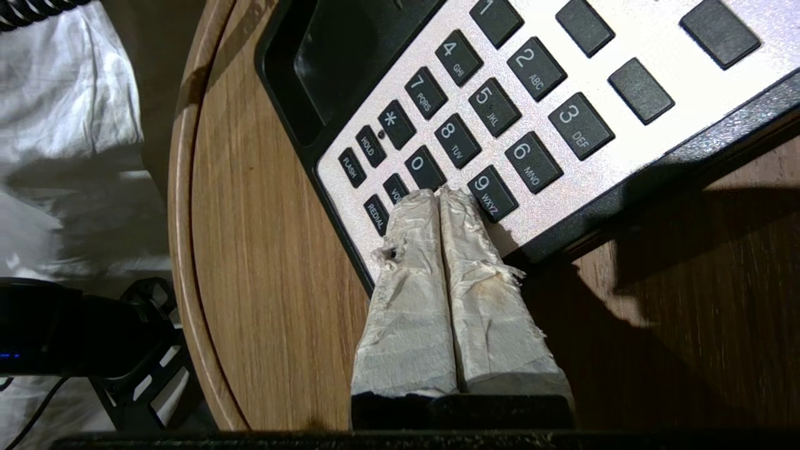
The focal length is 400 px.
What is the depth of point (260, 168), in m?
0.241
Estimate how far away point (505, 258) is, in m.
0.123
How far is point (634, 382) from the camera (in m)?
0.139
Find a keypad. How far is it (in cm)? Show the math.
Pixel: (494, 113)
Edge pixels: (480, 117), (508, 97)
Span in the image = sqrt((508 - 480)^2 + (117 - 97)^2) = 34 px
Real span ≈ 1.0 cm
Distance = focal length * real span / span in the image = 400 * 1.0 / 34 = 11.8 cm
